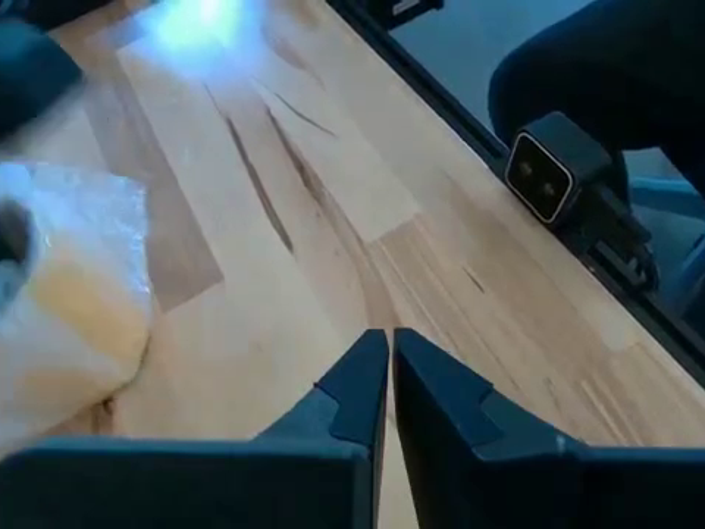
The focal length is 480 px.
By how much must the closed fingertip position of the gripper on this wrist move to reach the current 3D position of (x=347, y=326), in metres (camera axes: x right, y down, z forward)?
(-0.012, 0.016, 0.163)

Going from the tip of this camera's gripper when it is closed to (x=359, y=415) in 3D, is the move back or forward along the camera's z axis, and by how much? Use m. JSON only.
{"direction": "back", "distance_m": 0.044}

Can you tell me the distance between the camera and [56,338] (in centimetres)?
23.0

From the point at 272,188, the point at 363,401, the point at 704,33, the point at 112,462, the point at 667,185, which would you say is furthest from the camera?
the point at 667,185

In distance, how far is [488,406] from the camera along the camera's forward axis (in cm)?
6.9

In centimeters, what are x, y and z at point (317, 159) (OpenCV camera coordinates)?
(-2.4, -7.4, 33.4)

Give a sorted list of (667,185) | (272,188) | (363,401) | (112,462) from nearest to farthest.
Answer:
(112,462)
(363,401)
(272,188)
(667,185)

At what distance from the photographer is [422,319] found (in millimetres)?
268

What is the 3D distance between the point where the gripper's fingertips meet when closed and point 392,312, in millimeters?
164

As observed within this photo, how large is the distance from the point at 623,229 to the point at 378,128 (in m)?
0.173

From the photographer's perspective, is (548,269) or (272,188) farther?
(272,188)

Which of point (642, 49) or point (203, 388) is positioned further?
point (642, 49)

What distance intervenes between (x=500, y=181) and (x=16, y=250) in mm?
268

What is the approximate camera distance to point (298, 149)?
34.1 centimetres

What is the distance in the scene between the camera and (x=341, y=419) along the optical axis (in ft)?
0.212

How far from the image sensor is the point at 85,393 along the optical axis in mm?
254

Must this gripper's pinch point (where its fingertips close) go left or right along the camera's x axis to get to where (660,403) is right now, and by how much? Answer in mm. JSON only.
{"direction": "right", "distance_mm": 141}

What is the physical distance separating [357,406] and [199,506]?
35 mm

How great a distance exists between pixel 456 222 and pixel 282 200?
11.6cm

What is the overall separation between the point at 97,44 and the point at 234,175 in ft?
0.763

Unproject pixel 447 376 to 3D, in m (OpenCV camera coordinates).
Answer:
(0.016, 0.019, 0.079)

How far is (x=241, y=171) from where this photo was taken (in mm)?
340

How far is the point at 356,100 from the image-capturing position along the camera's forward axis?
0.355 m

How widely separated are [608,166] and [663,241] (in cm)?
72.4

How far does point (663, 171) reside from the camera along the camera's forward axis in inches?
31.50

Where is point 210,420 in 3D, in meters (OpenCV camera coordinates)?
(-0.078, 0.086, 0.258)

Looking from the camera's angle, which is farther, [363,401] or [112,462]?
[363,401]
